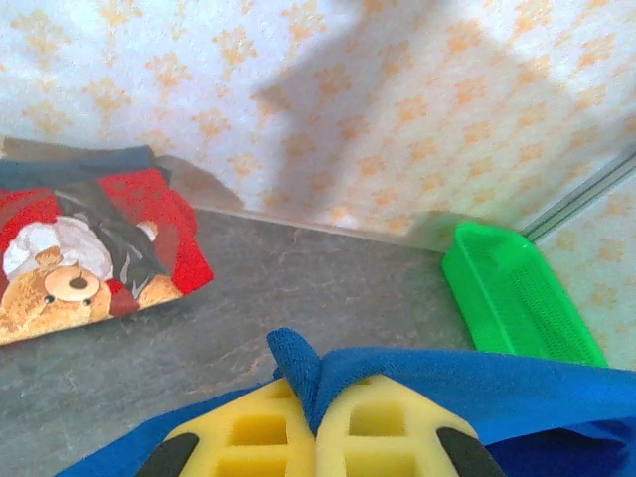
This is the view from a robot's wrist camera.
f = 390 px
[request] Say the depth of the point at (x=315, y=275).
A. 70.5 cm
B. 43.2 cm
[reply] A.
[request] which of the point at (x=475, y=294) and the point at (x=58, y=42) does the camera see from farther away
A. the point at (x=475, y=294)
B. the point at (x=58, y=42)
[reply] A.
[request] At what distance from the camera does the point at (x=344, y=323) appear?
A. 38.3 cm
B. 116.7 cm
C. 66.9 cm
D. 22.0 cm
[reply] C.
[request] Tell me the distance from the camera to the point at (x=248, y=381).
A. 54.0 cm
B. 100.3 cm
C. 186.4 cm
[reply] A.
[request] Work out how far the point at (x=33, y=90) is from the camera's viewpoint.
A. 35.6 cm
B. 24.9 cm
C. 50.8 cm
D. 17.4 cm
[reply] C.
